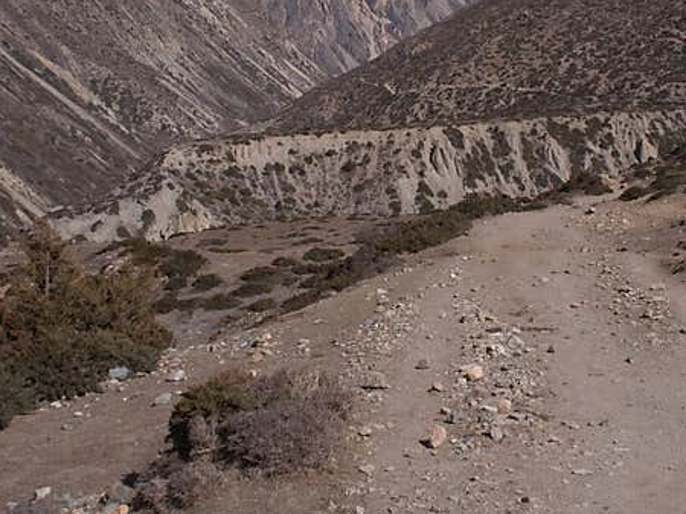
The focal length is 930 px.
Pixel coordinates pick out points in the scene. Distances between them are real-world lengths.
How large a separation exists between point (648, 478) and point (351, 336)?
6294 millimetres

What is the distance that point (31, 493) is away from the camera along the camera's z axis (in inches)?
437

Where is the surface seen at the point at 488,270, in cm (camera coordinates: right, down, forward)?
(290, 28, 1843)

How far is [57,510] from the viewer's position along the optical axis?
10.2 metres

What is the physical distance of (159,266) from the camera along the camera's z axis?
118 feet

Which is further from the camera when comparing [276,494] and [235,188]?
[235,188]

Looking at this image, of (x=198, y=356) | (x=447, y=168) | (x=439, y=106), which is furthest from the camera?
(x=439, y=106)

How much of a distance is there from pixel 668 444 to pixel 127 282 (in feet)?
39.2

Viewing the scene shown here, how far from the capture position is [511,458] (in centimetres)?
997

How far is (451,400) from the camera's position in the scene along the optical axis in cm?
1168

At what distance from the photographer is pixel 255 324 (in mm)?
19476

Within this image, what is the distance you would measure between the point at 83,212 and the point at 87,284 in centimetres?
4440

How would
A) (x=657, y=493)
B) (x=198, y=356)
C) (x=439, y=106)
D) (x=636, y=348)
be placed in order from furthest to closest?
(x=439, y=106), (x=198, y=356), (x=636, y=348), (x=657, y=493)

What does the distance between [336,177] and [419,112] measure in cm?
1679

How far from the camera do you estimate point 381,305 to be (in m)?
16.2

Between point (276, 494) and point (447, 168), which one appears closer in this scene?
point (276, 494)

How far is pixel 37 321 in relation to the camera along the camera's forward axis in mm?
17851

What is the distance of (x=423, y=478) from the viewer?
9.67 m

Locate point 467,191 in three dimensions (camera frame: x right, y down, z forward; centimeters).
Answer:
(807, -424, 5997)

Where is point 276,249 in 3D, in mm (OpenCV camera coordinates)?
(-2823, -366, 41335)

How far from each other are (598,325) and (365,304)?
4.16 metres

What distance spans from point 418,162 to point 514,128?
7395mm

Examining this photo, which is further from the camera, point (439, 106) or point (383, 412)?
point (439, 106)
